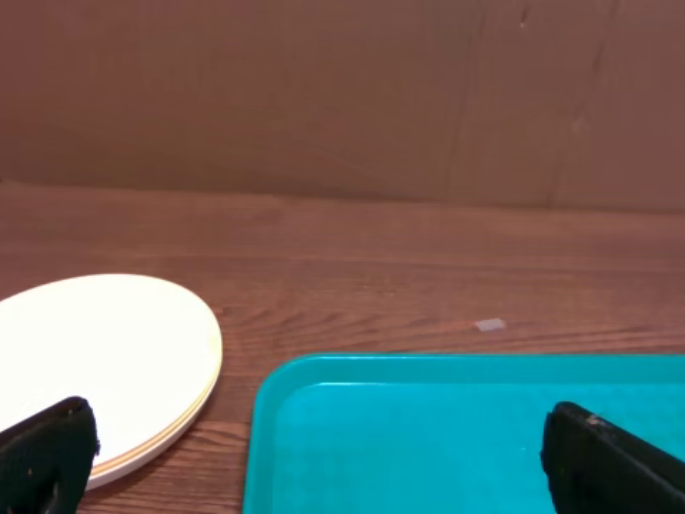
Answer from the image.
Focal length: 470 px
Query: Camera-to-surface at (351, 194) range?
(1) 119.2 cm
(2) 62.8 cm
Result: 2
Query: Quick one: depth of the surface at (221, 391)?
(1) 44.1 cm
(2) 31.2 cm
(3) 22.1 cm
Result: 2
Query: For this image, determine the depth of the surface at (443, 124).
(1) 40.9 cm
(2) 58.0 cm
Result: 2
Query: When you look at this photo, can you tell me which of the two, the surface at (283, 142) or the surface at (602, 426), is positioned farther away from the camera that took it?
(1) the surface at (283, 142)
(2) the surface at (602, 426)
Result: 1
